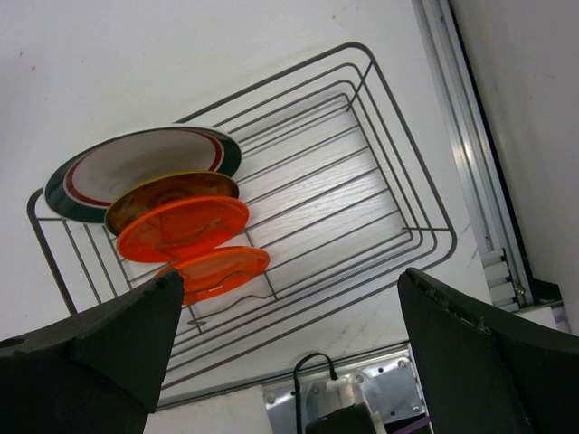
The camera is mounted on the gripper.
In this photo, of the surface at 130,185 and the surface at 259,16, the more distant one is the surface at 259,16.
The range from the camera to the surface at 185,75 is 19 inches.
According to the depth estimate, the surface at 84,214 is 15 inches from the camera.
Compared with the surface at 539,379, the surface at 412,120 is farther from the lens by 16 inches.
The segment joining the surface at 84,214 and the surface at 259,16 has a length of 13 inches.
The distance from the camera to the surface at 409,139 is 18 inches.
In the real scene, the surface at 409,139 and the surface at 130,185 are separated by 14 inches, point to point.
